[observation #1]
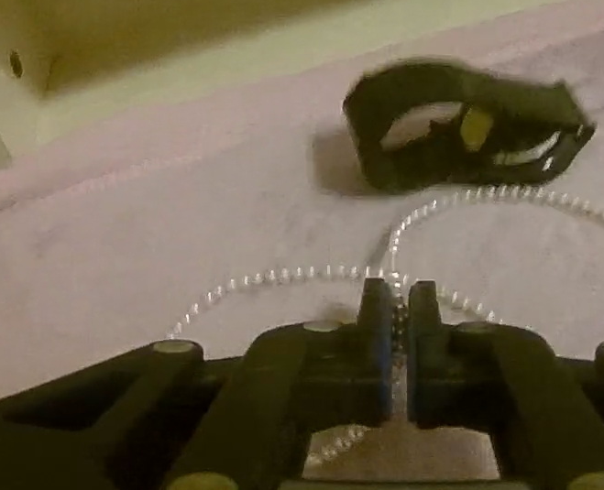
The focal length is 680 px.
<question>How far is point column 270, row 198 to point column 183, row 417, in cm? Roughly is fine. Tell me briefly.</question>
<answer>Approximately 13 centimetres.</answer>
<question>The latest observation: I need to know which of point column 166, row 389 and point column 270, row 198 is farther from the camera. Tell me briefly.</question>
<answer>Farther: point column 270, row 198</answer>
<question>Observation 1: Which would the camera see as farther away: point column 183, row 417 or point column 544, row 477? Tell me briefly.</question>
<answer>That would be point column 183, row 417.</answer>
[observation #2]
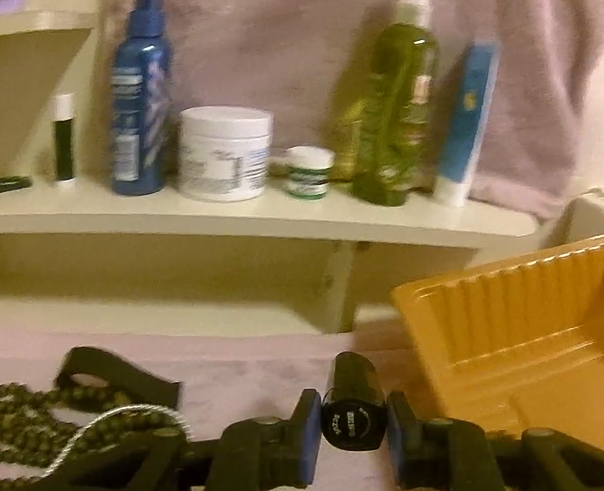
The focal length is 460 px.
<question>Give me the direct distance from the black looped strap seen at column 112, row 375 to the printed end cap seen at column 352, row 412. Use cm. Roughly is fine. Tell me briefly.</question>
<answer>I'd say 16 centimetres.</answer>
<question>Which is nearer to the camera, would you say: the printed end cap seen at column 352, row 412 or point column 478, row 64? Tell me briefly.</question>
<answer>Pretty sure it's the printed end cap seen at column 352, row 412.</answer>
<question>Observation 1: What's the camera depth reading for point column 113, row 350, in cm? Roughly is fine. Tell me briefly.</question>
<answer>It's about 19 centimetres away.</answer>
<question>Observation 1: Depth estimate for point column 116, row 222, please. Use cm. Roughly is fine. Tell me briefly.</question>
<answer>About 22 centimetres from the camera.</answer>
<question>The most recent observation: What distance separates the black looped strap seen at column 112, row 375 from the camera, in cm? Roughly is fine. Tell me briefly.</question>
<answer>I'd say 23 centimetres.</answer>
